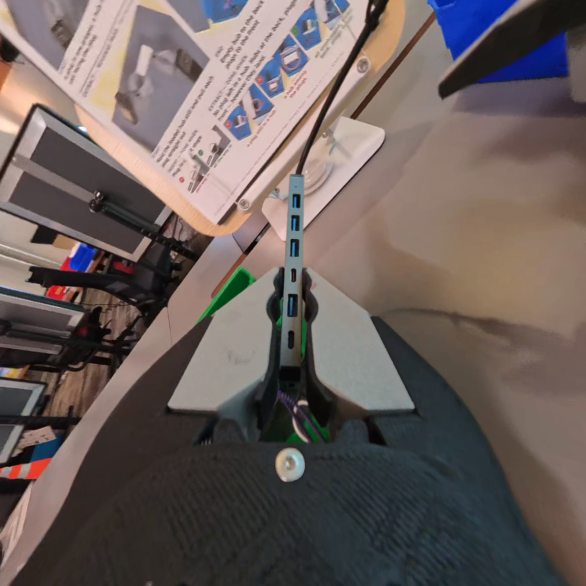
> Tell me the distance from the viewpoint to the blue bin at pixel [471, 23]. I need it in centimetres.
24.6 centimetres
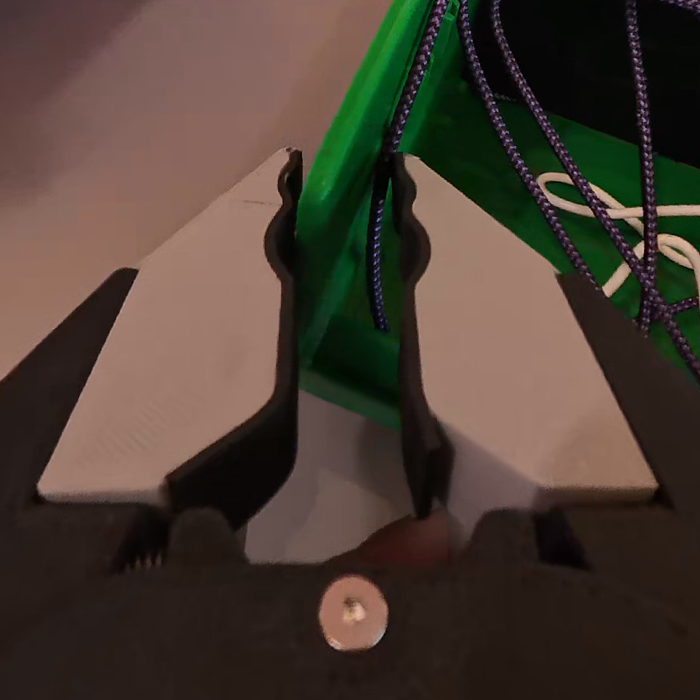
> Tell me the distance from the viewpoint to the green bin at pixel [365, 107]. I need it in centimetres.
11.3 centimetres
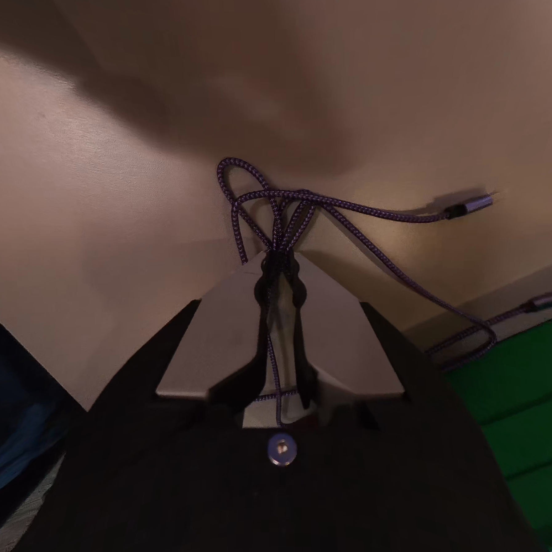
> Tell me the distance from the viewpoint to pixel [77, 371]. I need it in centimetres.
18.0 centimetres
